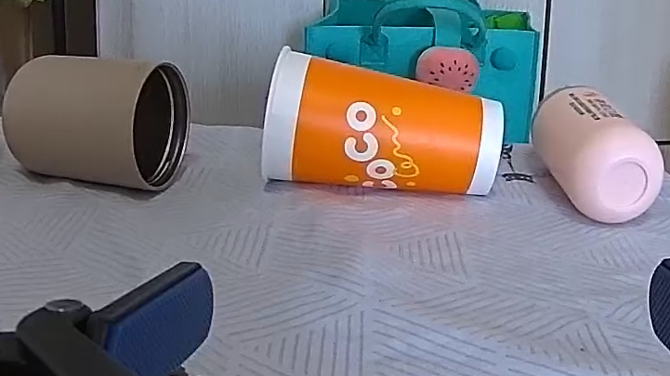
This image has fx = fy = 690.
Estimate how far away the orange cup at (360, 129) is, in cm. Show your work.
True size ≈ 13.5 cm
Edge pixels: (265, 112), (499, 154)
Size in the image = sqrt((499 - 265)^2 + (154 - 112)^2) = 238 px
Distance = focal length * true size / size in the image = 690 * 13.5 / 238 = 39.1 cm
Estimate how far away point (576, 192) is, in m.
0.39
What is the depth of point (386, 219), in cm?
37.8
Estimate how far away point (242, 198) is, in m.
0.39
